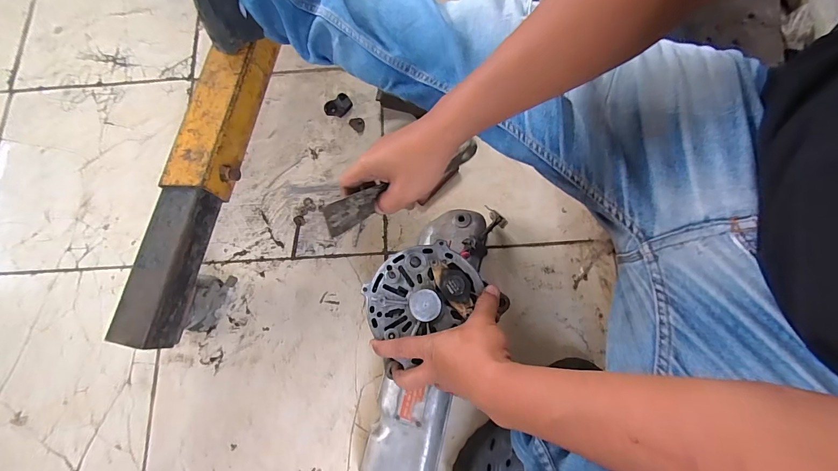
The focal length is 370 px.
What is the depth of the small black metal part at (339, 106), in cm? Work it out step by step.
Opposite edges: (325, 114), (349, 98)
Real size ≈ 5.9 cm
Apparent size = √((349 − 325)² + (114 − 98)²) = 29 px
Depth = focal length × real size ÷ apparent size = 370 × 5.9 ÷ 29 = 75.3 cm
